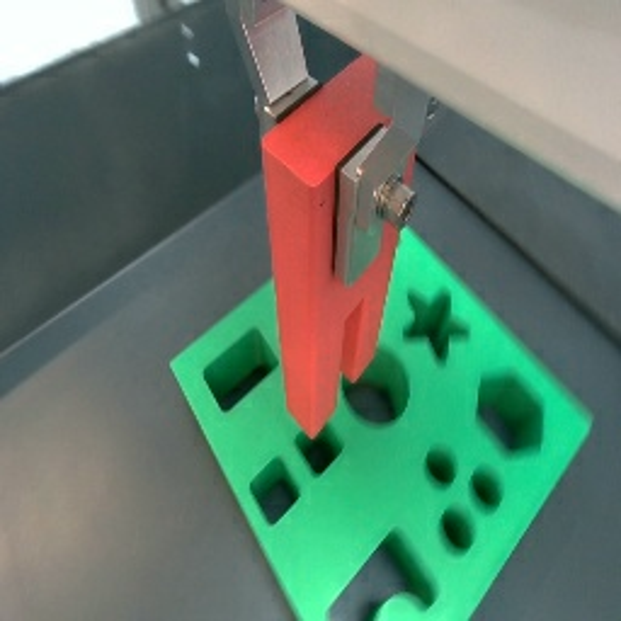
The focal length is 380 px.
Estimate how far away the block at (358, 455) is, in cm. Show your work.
Physical size ≈ 24.1 cm
Edges: (246, 512), (539, 365)
Size in pixels = √((539 − 246)² + (512 − 365)²) = 328 px
Distance = focal length × physical size ÷ size in pixels = 380 × 24.1 ÷ 328 = 27.9 cm
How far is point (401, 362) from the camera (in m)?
0.301
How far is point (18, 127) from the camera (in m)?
0.301
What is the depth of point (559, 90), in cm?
6.2
